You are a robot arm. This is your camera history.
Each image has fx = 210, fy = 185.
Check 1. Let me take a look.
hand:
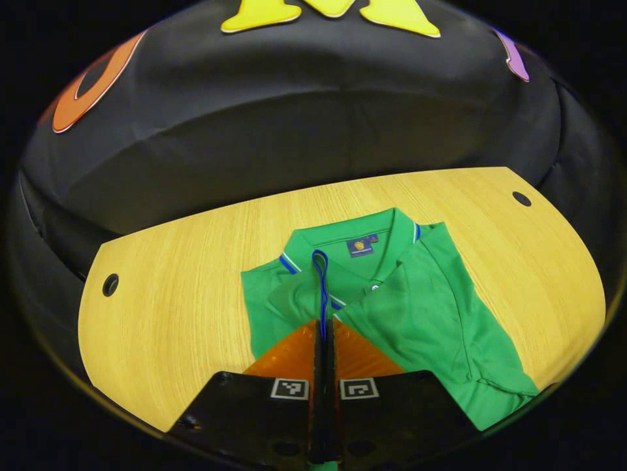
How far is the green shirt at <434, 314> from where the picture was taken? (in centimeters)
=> Looks like 16 centimeters.
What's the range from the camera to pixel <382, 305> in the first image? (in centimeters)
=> Looks like 18 centimeters.
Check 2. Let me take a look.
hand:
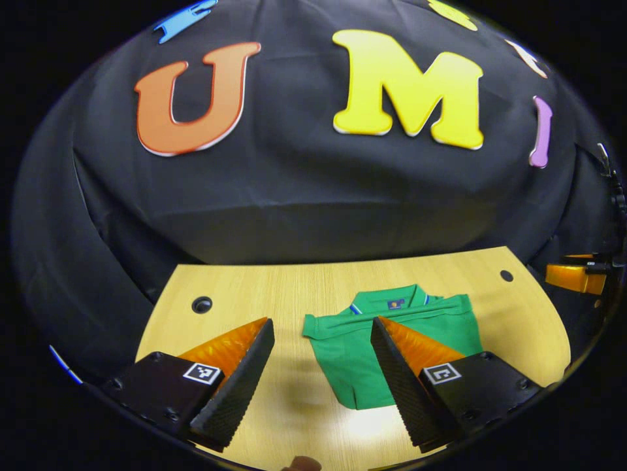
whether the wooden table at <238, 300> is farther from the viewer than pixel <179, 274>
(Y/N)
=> N.
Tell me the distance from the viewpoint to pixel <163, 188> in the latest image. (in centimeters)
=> Close to 39 centimeters.
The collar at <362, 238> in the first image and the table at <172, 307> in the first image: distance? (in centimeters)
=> The distance is about 27 centimeters.
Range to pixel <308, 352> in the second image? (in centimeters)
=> Pixel <308, 352> in the second image sits about 32 centimeters away.
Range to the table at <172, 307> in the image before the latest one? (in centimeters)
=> 21 centimeters, roughly.
